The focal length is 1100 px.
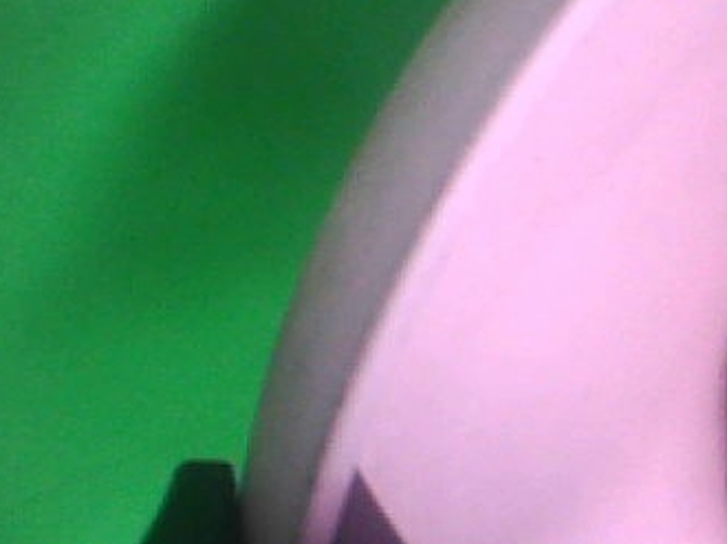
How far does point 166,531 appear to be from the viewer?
0.097 m

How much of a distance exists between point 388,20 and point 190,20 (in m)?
0.048

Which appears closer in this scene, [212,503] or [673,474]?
[212,503]

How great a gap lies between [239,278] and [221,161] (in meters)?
0.026

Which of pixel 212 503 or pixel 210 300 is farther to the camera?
pixel 210 300

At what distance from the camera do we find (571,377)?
5.44 inches

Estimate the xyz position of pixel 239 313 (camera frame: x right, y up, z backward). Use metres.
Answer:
(-0.026, -0.009, -0.229)

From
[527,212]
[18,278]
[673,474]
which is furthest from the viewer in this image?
[18,278]

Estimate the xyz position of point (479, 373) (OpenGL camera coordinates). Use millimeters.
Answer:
(13, -12, -128)

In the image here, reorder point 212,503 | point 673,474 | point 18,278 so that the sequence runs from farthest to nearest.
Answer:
point 18,278
point 673,474
point 212,503

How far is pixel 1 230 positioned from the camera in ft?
0.622

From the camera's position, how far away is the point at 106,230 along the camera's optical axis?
0.666 feet

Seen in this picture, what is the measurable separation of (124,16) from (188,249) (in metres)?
0.048

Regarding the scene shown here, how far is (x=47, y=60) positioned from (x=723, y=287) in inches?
4.47

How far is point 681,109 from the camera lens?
0.429 feet

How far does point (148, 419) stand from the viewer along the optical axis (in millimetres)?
223

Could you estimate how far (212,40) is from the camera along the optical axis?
0.205 meters

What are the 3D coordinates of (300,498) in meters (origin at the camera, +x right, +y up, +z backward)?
(-0.005, -0.019, -0.093)

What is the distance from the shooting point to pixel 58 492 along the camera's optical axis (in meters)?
0.215

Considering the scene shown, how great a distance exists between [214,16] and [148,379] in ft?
0.241

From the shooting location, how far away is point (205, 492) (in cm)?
10.6

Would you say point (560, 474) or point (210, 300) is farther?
point (210, 300)

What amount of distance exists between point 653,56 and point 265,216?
4.51 inches
